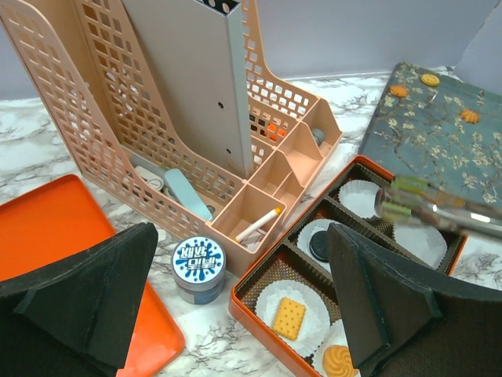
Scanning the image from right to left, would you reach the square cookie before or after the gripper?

before

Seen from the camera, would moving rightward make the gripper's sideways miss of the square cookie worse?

no

